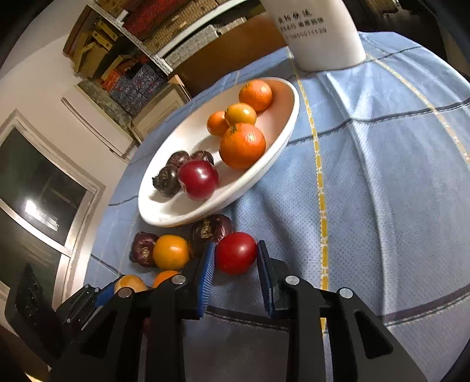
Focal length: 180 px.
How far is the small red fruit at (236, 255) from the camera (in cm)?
12.7
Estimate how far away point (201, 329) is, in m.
0.122
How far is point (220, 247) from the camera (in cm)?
12.4
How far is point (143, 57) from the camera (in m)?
0.939
